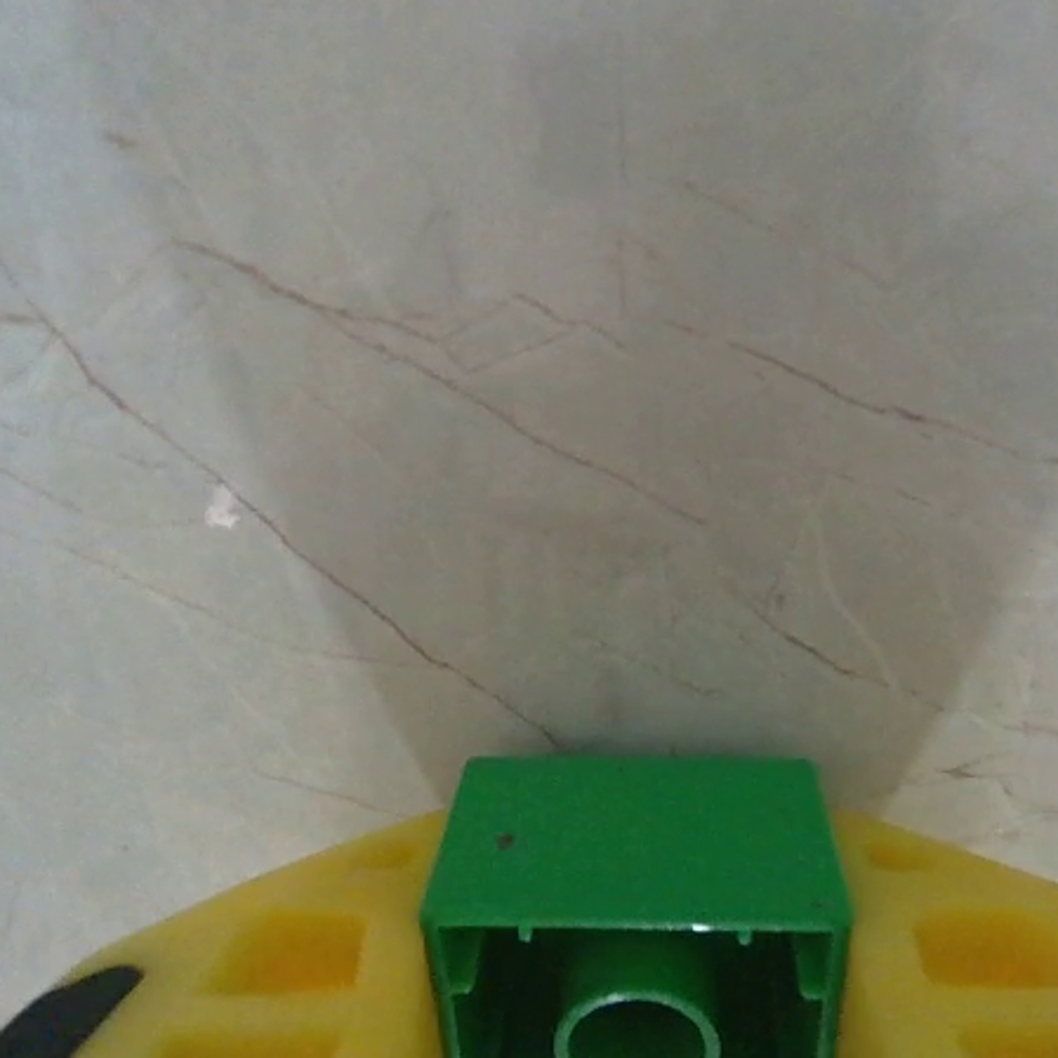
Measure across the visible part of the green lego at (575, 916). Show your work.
Actual size ~ 3.1 cm
Endpoints: (422, 916), (851, 916)
Size in pixels = 851 - 422 = 429 px
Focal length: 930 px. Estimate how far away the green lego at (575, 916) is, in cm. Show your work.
Depth = focal length * actual size / size in pixels = 930 * 3.1 / 429 = 6.7 cm
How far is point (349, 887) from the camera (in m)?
0.073
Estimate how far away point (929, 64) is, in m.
0.066
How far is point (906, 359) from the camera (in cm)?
7.4
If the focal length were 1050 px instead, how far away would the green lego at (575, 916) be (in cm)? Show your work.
Depth = focal length * actual size / size in pixels = 1050 * 3.1 / 429 = 7.6 cm
